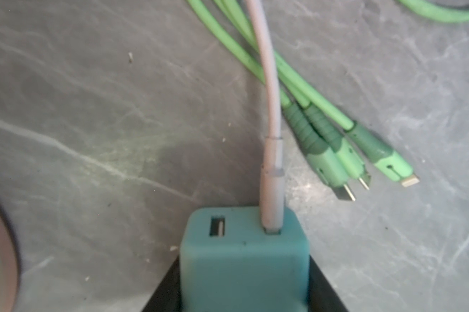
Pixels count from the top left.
**Question:** Okay, and how long is the green plug @ x=321, y=157? A rough figure will do. Use a full sentence.
**Answer:** At full length, the green plug @ x=321, y=157 measures close to 4 cm.

